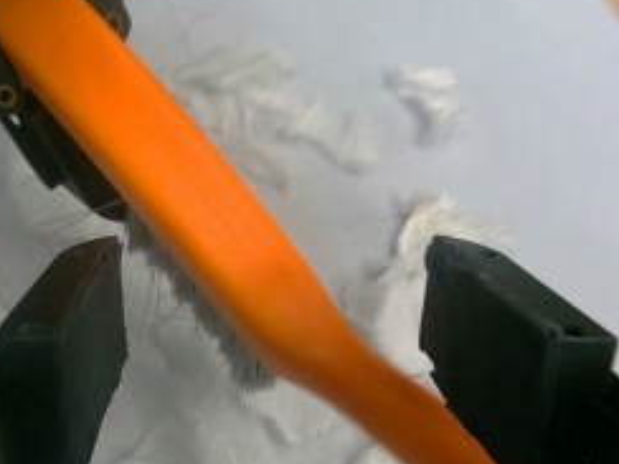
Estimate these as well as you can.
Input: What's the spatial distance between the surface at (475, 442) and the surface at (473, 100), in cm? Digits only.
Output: 26.0
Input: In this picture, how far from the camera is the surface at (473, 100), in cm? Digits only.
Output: 32.3
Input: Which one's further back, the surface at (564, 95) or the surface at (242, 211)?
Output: surface at (564, 95)
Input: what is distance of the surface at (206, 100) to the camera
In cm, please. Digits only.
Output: 26.4
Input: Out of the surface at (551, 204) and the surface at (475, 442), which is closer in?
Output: surface at (475, 442)
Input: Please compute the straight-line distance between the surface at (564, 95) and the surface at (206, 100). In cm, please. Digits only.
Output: 21.6
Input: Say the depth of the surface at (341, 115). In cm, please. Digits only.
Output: 28.7
